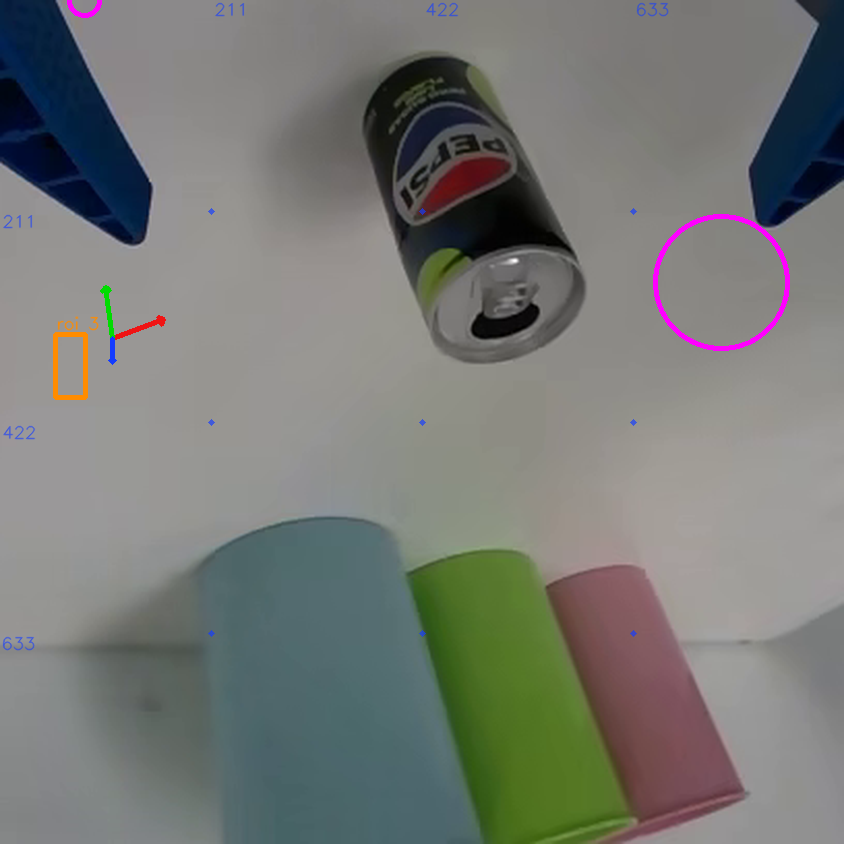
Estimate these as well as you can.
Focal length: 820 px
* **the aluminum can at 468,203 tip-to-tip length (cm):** 11.2
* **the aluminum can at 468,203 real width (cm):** 5.1
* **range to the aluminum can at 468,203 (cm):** 24.7
